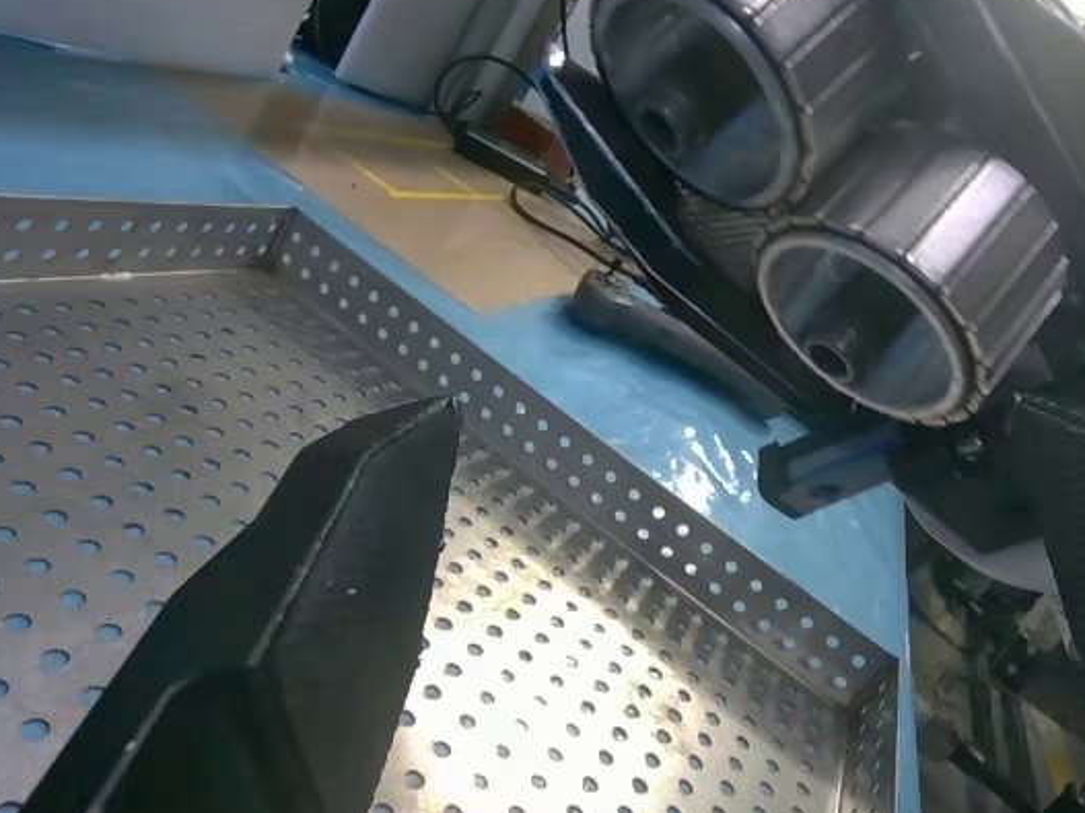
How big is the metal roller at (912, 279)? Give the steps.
True span ≈ 3.4 cm
Edge pixels: (820, 372), (1018, 174)
Span in pixels = √((1018 − 820)² + (372 − 174)²) = 280 px
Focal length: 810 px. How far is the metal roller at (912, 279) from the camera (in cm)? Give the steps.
Distance from the camera = focal length × true span / span in pixels = 810 × 3.4 / 280 = 9.8 cm
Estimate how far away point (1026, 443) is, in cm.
9.6
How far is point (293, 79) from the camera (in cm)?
78.6
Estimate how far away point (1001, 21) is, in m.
0.090
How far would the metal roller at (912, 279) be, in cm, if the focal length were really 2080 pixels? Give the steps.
Distance from the camera = focal length × true span / span in pixels = 2080 × 3.4 / 280 = 25.3 cm
